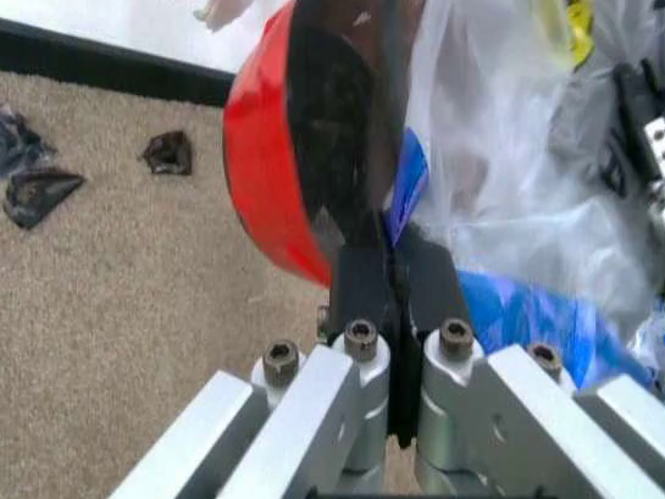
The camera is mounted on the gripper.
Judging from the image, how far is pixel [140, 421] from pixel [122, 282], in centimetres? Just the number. 10.9
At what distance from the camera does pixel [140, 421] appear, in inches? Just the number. 15.2
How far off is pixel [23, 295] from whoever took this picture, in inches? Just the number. 14.7
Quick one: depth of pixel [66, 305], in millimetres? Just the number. 388
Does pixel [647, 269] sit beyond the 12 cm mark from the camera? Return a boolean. True
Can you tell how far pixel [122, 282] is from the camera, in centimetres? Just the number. 42.1
